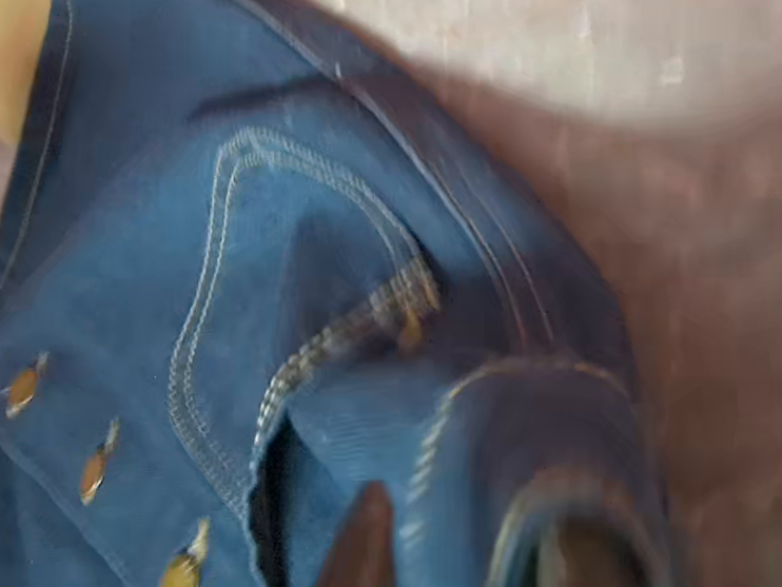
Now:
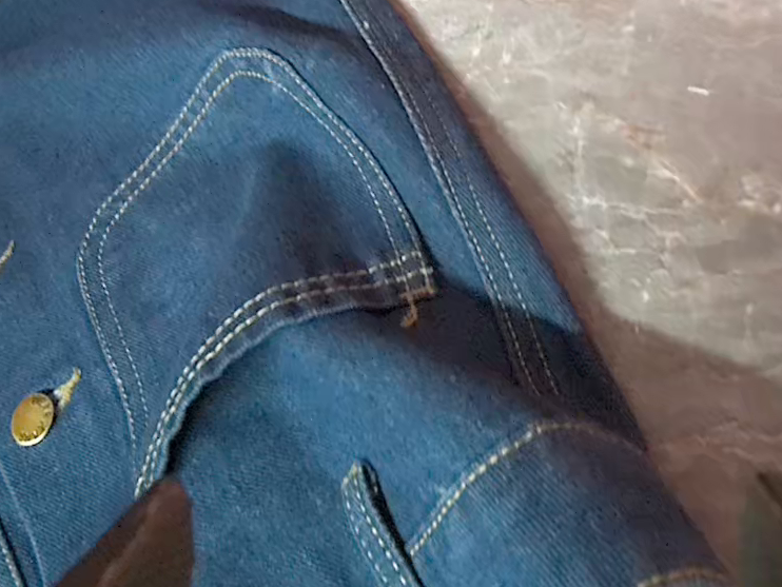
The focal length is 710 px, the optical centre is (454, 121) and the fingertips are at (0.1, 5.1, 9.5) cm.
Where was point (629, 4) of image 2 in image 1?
[578, 4]
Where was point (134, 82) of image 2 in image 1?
[161, 220]
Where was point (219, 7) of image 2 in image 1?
[205, 112]
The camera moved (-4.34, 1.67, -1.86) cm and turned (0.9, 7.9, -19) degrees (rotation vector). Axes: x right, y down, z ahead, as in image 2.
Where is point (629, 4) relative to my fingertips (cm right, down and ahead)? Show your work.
In image 1: (578, 4)
Lens distortion: small
Without the rotation = (578, 4) rotated by (-0.9, -7.9, 19) degrees = (509, 47)
Shift in x = 509 - 629 = -120 px
Pixels from centre = 509 - 454 = 55 px
Depth = (focal length · move right - pixels from centre · move ahead) / shift = (710 · (-4.34) - 55 · (-1.86)) / (-120) = (-3081.4 - (-102.3)) / (-120) = -2979.1 / (-120) = 24.8 cm
Right of the camera ≈ 6.1 cm
Down from the camera ≈ -3.8 cm
From the fingertips = (right, down, depth) - fingertips = (6.1, -3.8, 24.8) - (0.1, 5.1, 9.5) = (6.0, -8.9, 15.3) cm
Between the fingers? no
